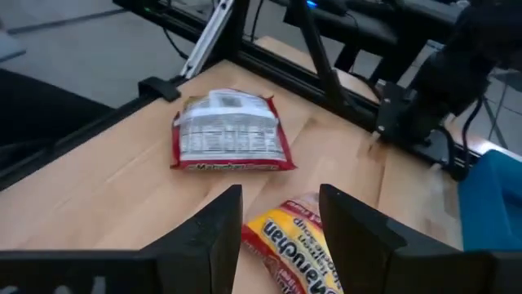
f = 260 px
In the photo, the red-and-silver Maruchan noodle packet located at (229,137) is found to the left of the gripper.
Counting only the direction the gripper points, the red-and-silver Maruchan noodle packet located at (229,137) is ahead of the jaw tips by 7 inches.
